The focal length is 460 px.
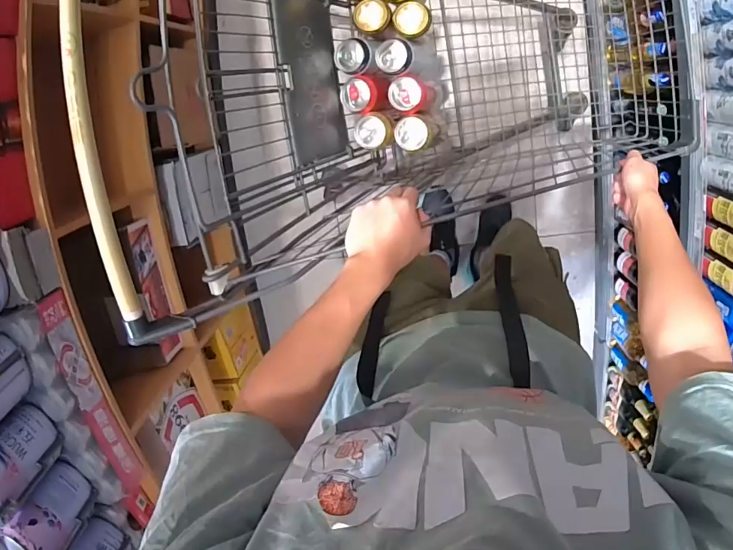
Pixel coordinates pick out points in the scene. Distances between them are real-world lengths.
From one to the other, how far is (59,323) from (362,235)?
1.832 ft

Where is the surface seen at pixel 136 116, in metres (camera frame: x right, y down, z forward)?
(-0.537, -0.337, 0.908)

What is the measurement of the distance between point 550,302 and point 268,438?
1.534 feet

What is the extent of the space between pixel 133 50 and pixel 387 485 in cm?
102.9

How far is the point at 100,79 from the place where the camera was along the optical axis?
0.883 metres

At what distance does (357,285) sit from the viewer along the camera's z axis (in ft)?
1.664

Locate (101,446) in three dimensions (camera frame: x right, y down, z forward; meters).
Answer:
(-0.507, 0.316, 0.711)

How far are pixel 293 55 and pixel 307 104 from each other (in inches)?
3.04

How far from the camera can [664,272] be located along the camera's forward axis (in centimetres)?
40.3

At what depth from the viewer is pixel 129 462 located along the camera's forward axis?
0.773 meters

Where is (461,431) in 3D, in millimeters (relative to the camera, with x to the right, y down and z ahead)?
(67, 119, 329)

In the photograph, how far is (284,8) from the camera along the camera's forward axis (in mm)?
582

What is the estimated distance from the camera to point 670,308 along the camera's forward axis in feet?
1.234

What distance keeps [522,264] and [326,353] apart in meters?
0.391

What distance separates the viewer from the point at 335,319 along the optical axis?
0.479m

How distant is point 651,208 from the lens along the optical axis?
47.2cm

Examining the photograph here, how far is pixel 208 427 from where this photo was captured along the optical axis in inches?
14.51

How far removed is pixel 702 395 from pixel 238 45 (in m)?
1.409
